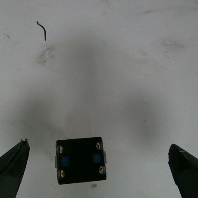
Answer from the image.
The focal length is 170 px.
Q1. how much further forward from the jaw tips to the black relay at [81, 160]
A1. 0.2 in.

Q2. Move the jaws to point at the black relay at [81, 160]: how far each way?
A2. 0.3 in to the left, then 0.8 in down.

